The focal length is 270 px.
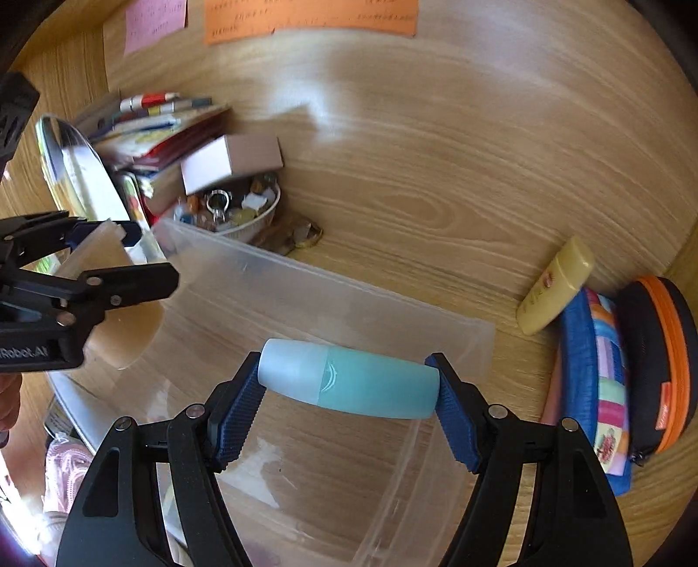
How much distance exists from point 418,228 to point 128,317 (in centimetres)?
23.9

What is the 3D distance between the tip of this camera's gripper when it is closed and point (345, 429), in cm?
6.7

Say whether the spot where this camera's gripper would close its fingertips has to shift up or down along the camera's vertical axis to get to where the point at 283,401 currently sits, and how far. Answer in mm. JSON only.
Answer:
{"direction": "down", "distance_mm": 41}

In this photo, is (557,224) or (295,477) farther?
(557,224)

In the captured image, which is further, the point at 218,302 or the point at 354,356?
the point at 218,302

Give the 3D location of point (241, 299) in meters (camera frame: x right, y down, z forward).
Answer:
(-0.090, 0.008, 0.224)

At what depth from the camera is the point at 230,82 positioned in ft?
0.631

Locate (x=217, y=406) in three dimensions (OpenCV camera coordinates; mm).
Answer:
(-40, 37, 72)

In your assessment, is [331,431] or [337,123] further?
[337,123]

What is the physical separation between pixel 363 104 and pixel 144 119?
0.228m

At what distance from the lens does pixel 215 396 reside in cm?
7.8

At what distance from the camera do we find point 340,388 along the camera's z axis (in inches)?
3.55

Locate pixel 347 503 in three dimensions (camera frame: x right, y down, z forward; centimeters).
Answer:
(0.2, 13.5, 13.1)

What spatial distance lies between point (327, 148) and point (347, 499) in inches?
10.85

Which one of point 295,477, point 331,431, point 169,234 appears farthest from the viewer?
point 169,234

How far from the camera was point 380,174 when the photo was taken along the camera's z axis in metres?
0.221

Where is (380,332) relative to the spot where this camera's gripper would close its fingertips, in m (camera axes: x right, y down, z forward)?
(0.022, -0.009, 0.044)

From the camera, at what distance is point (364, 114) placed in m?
0.187

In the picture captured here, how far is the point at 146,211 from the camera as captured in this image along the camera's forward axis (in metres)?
0.207

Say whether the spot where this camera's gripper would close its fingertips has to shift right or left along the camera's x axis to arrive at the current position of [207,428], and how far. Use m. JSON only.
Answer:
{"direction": "left", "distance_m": 0.041}

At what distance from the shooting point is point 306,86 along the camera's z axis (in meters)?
0.181

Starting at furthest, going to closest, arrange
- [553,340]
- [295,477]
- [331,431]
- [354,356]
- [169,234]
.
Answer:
1. [553,340]
2. [169,234]
3. [331,431]
4. [295,477]
5. [354,356]

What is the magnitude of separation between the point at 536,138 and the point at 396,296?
0.547ft

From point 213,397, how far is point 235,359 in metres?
0.122

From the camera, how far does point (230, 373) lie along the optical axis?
18.3cm

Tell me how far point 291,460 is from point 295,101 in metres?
0.283

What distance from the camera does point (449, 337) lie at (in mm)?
151
